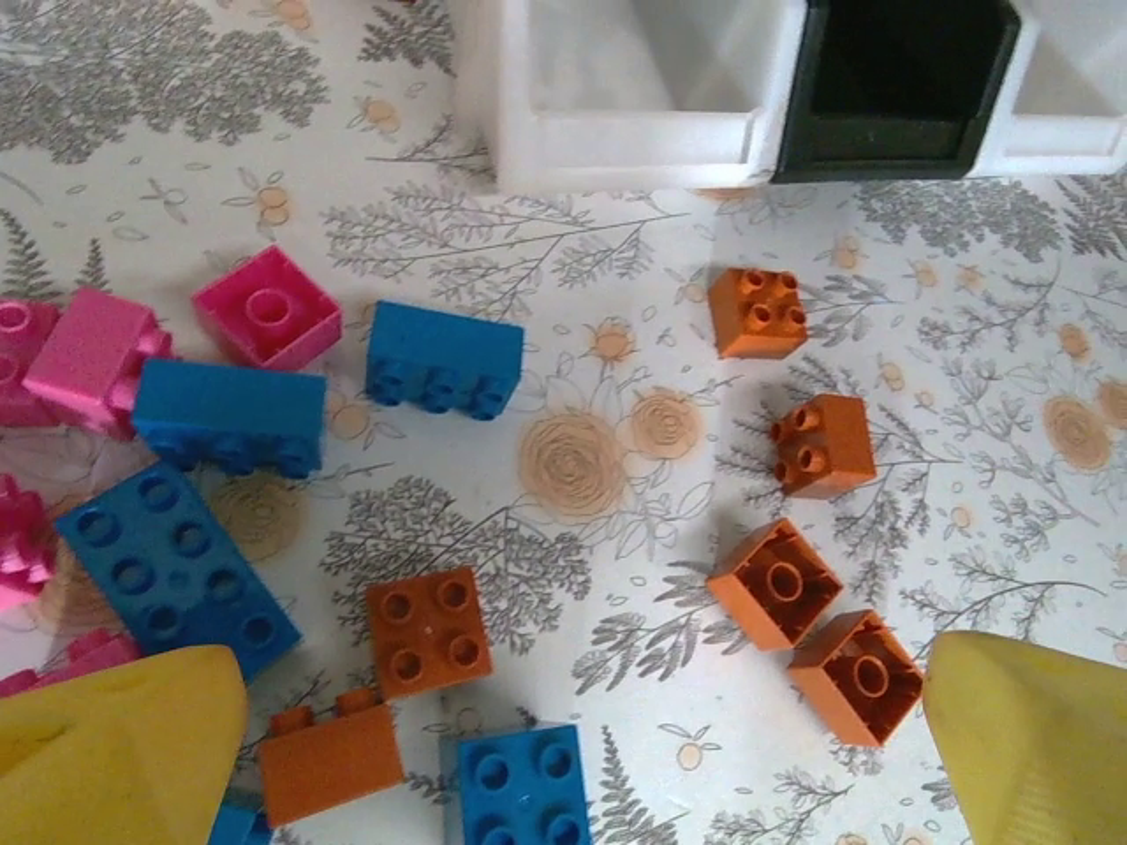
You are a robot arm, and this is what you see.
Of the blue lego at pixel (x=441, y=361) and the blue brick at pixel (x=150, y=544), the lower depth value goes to the blue brick.
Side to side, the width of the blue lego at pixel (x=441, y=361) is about 0.046 meters.
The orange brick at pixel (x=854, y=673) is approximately 0.036 meters in width.
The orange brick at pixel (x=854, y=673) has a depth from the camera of 0.224 meters.
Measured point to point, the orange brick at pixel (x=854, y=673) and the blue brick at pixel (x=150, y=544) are 0.216 meters apart.
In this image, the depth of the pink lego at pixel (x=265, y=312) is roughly 0.216 meters.
